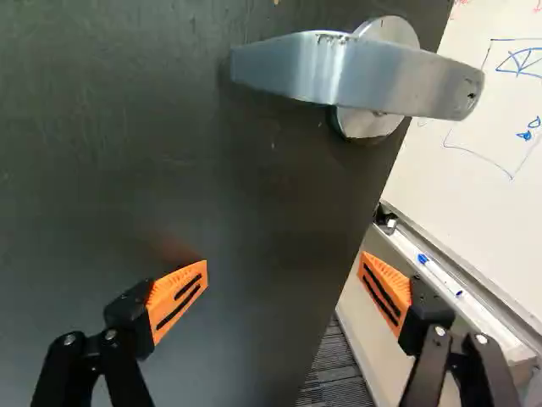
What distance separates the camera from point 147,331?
111 millimetres

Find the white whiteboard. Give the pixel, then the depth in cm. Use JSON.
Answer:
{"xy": [483, 111], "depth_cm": 41.4}

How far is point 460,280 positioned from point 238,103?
1.942ft

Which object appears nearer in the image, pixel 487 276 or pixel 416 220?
pixel 487 276

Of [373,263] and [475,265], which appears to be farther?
[475,265]

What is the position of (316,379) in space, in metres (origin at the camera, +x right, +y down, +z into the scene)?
(0.159, 0.688, 0.818)

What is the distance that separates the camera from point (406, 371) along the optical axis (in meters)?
0.693

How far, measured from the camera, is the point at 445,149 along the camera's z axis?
1.633ft

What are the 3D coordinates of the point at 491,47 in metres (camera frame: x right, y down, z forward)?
(0.442, -0.338, 0.392)

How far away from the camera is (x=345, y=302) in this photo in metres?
1.056

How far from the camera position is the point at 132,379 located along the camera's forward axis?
0.082 m

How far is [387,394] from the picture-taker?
2.450ft

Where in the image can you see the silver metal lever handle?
(356,71)

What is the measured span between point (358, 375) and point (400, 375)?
202 millimetres

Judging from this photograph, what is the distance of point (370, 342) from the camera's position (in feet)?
2.830

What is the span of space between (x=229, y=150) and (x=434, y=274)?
0.564 meters

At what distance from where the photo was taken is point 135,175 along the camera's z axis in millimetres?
144

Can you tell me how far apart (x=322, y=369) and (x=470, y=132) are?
3.199 feet

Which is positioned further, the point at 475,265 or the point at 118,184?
the point at 475,265
